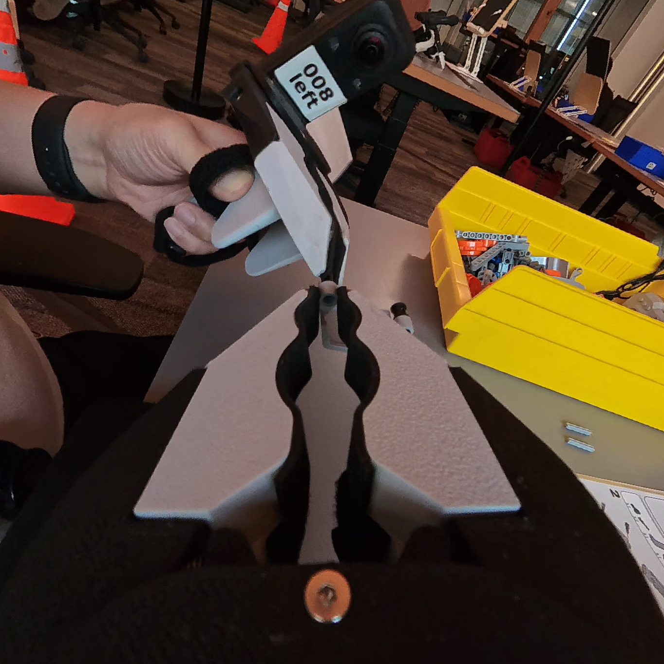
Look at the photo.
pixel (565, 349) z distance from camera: 31.4 centimetres.
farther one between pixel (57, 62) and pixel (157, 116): Pixel (57, 62).
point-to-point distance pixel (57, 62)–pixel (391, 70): 292.3 centimetres.
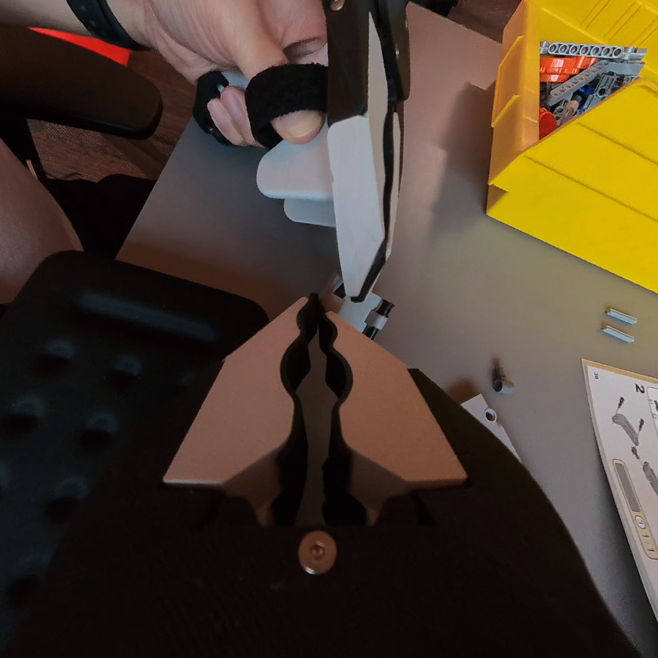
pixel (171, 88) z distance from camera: 110.3 centimetres.
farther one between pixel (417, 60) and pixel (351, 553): Pixel (417, 60).
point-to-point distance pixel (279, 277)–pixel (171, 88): 133.6 centimetres.
